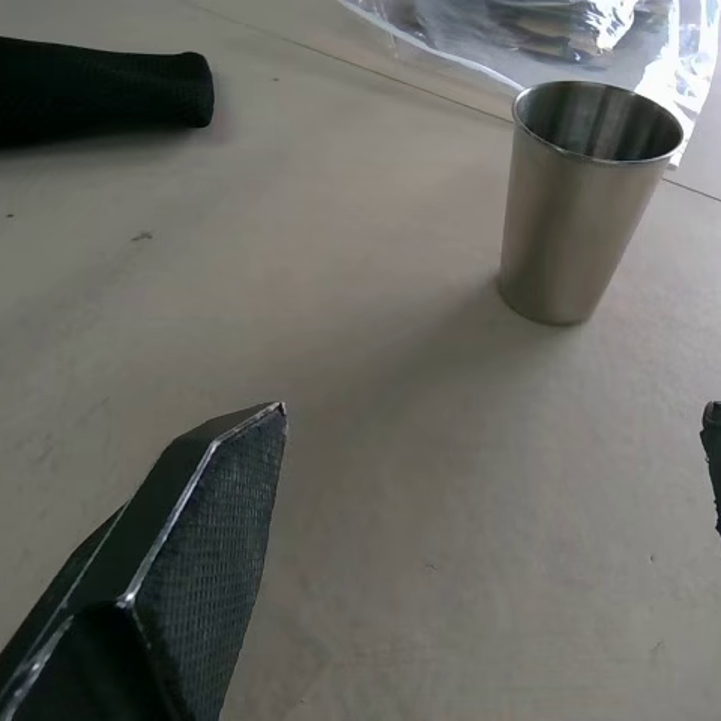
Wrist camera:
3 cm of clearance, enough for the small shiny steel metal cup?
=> nope
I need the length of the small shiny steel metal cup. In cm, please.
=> I'd say 8.9 cm.
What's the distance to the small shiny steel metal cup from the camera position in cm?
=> 19.8 cm or so.
